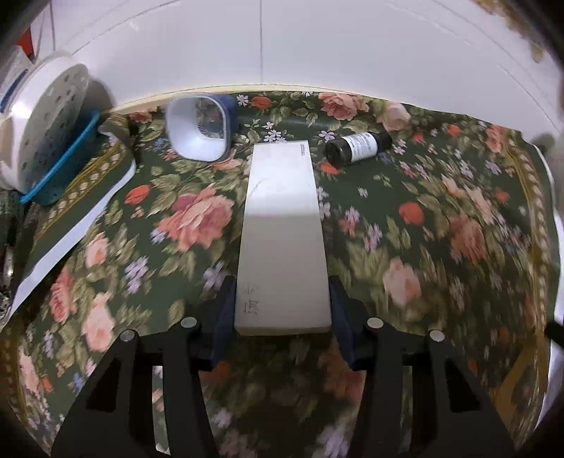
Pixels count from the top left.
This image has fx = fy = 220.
between the long white box at pixel [282, 240] and the floral tablecloth at pixel [441, 229] which is further from camera -> the floral tablecloth
How much is the distance from the small dark bottle at pixel [358, 147] to the floral tablecloth at pixel [441, 229]? -> 4.2 inches
Going by depth from the camera, is the point at [402, 323] the nearer one relative to the white wall at pixel [282, 42]? Yes or no? -> yes
